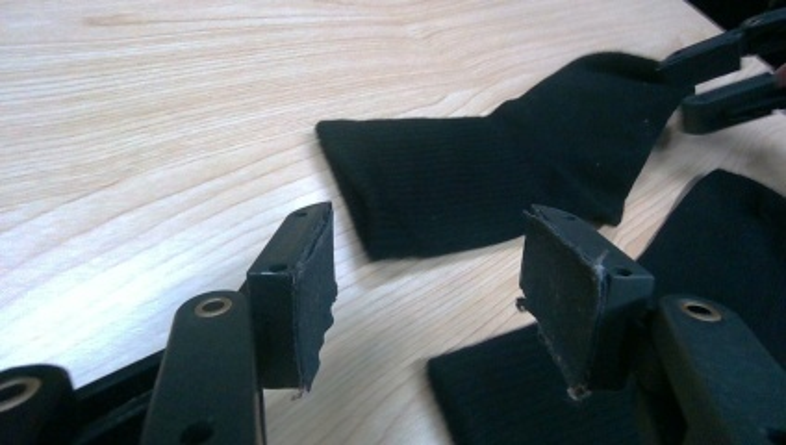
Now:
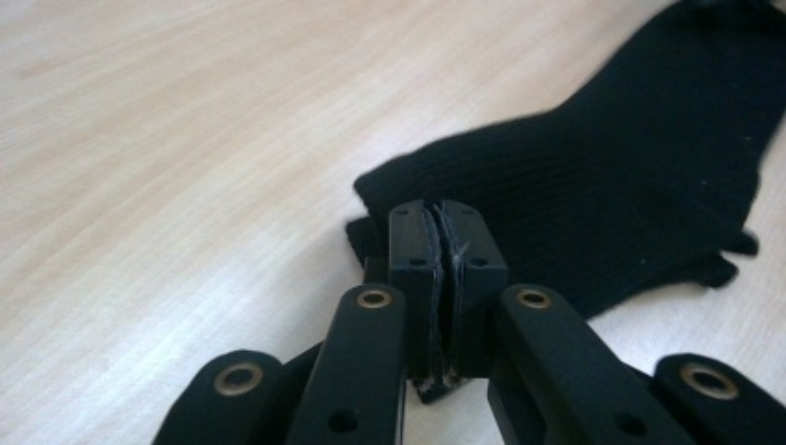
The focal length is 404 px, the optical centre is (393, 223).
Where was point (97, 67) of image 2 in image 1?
[174, 40]
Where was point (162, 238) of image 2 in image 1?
[209, 251]
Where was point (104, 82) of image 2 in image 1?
[179, 58]
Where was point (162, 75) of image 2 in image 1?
[242, 70]
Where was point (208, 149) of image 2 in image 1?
[277, 165]
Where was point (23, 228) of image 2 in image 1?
[52, 195]
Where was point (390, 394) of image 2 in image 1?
on the gripper
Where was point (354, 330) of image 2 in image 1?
on the gripper
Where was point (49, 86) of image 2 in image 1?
[118, 43]
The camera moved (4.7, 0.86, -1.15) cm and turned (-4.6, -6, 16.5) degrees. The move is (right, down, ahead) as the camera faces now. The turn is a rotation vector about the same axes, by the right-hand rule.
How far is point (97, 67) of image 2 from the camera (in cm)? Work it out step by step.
In image 1: (174, 40)
Lens distortion: small
Without the rotation = (174, 40) rotated by (4.6, 6, -16.5) degrees = (174, 75)
Shift in x = 174 − 97 = 77 px
Pixels from centre = 174 − 393 = -219 px
Depth = (focal length × move right − pixels from centre × move ahead) / shift = (404 × 4.7 − (-219) × (-1.15)) / 77 = (1898.8 − 251.85) / 77 = 1646.95 / 77 = 21.4 cm
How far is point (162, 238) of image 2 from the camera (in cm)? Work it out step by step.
In image 1: (209, 251)
Lens distortion: small
Without the rotation = (209, 251) rotated by (4.6, 6, -16.5) degrees = (269, 261)
Shift in x = 269 − 162 = 107 px
Pixels from centre = 269 − 393 = -124 px
Depth = (focal length × move right − pixels from centre × move ahead) / shift = (404 × 4.7 − (-124) × (-1.15)) / 107 = (1898.8 − 142.6) / 107 = 1756.2 / 107 = 16.4 cm
